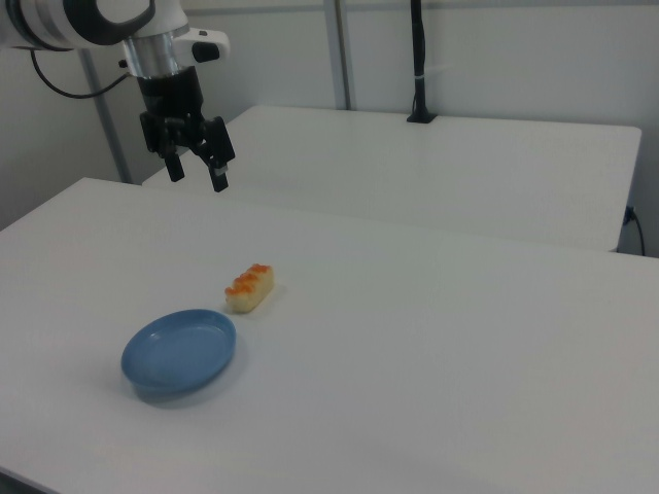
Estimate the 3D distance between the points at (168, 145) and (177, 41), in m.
0.161
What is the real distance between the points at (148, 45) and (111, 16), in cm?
8.4
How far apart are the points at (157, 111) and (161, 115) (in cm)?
0.7
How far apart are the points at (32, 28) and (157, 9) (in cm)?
13.8
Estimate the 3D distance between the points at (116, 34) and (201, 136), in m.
0.188
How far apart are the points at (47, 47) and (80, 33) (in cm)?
8.9
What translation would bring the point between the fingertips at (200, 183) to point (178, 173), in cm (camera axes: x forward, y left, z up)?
2.1, 3.6, 1.7
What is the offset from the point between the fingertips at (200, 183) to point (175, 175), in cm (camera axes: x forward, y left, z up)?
1.7, 4.0, 1.4
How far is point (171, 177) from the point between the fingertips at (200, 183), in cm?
4.9
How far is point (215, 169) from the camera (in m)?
0.842
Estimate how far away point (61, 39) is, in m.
0.684
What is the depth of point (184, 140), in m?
0.831
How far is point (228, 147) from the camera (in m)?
0.825
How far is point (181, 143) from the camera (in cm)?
85.0
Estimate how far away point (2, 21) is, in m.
0.693
